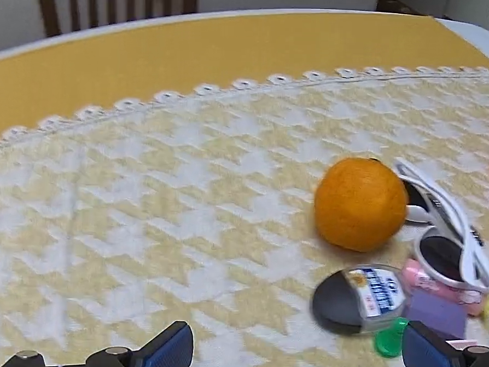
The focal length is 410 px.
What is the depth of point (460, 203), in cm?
28.6
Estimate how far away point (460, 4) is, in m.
2.200
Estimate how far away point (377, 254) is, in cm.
24.3
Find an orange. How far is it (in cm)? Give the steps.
Position in the image: (361, 199)
Edges: (314, 195), (405, 213)
Apparent size = sqrt((405 - 314)**2 + (213 - 195)**2) = 93 px
Real size ~ 5.0 cm
Depth = focal length * real size / apparent size = 410 * 5.0 / 93 = 22.0 cm
